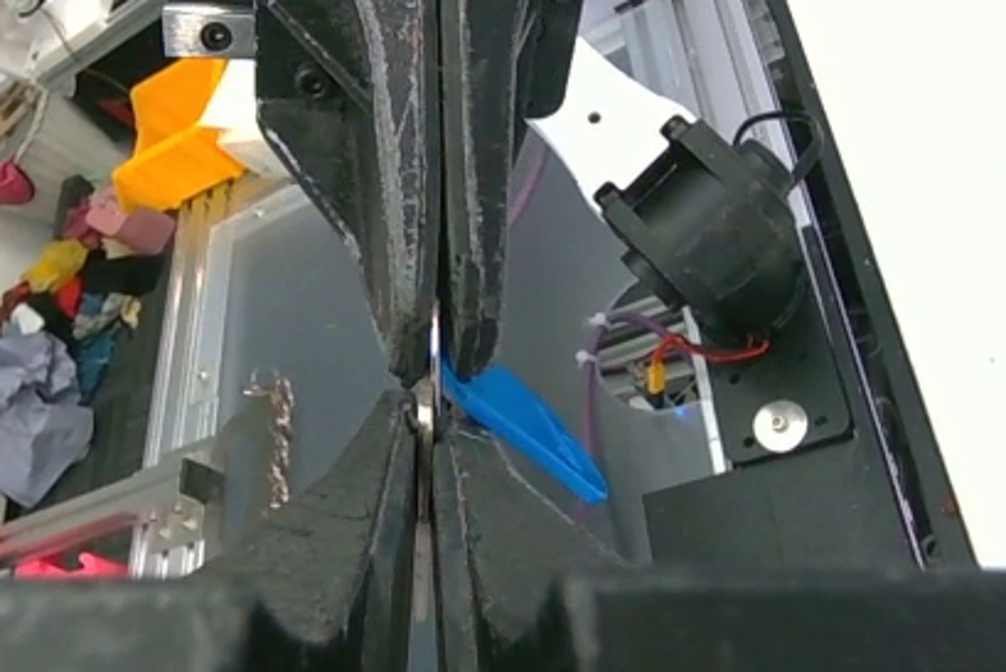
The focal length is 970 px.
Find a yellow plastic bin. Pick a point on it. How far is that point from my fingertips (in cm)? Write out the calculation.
Where the fingertips would meet: at (423, 417), depth ≈ 14.9 cm
Yellow plastic bin: at (178, 163), depth ≈ 95.7 cm
Ahead = object depth - fingertip depth = 95.7 - 14.9 = 80.8 cm
Right of the fingertips ≈ -25.8 cm
Down from the fingertips ≈ -14.8 cm
Straight-line distance = sqrt(ahead^2 + right^2 + down^2) = sqrt(80.8^2 + (-25.8)^2 + (-14.8)^2) = 86.1 cm
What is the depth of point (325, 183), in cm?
16.0
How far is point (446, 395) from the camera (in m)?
0.132
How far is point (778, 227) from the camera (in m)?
0.469
